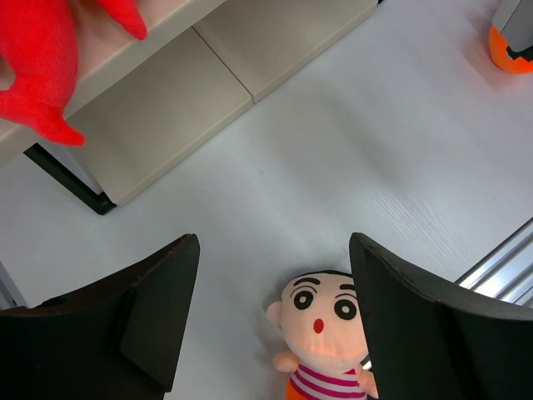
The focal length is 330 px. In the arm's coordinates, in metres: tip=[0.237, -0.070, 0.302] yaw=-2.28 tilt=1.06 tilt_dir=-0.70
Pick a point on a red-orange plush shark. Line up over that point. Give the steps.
Red-orange plush shark: pixel (37, 31)
Where the gripper would land: (277, 255)
Offset right in the image ≈ -0.132 m
Offset up in the image ≈ 0.117 m
Image right, in the arm's axes = (cos(yaw), sin(yaw)) = (cos(-2.28), sin(-2.28)) = (-0.651, -0.759)
Image up, in the arm's axes = (-sin(yaw), cos(yaw)) = (0.759, -0.651)
Move = offset right * image right + offset up * image up = -0.132 * (-0.651, -0.759) + 0.117 * (0.759, -0.651) = (0.175, 0.024) m
Target = tip + move = (0.237, -0.070) + (0.175, 0.024) = (0.412, -0.046) m
Length of the move = sqrt(0.175^2 + 0.024^2) = 0.177 m
Lined up already (within 0.02 m)? 0.177 >= 0.02, so no
